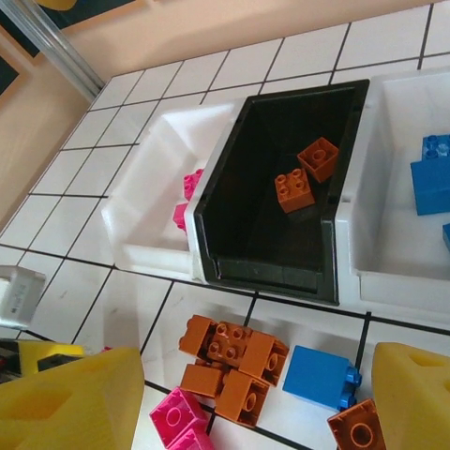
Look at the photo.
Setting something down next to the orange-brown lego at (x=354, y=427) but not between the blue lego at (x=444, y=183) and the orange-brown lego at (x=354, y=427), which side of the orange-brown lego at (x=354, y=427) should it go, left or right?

Left.

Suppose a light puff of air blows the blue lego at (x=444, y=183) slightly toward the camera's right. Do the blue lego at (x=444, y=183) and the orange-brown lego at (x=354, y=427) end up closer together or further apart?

Further apart.

